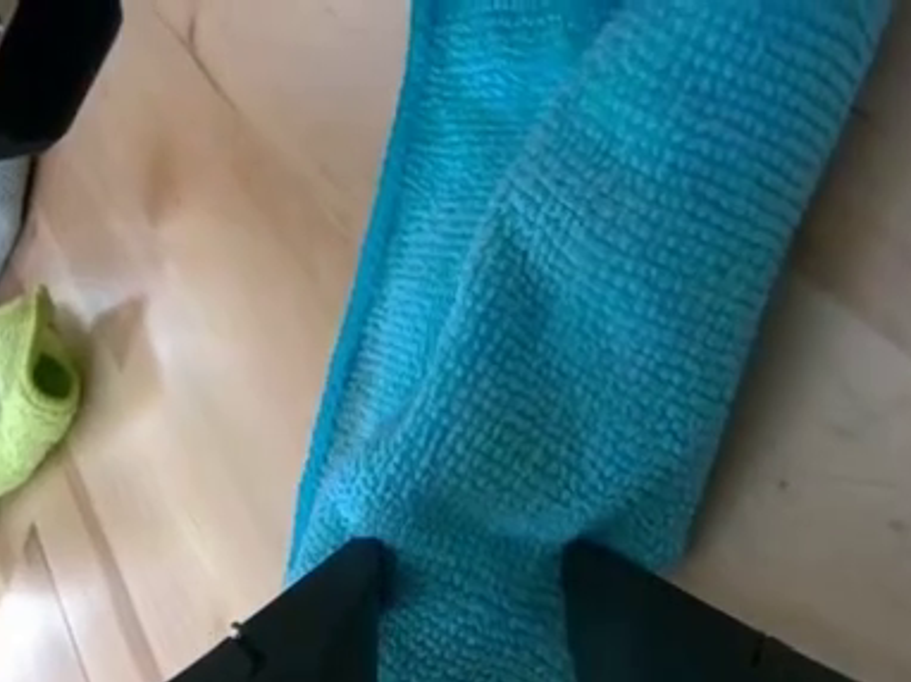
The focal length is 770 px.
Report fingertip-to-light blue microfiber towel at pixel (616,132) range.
60 mm
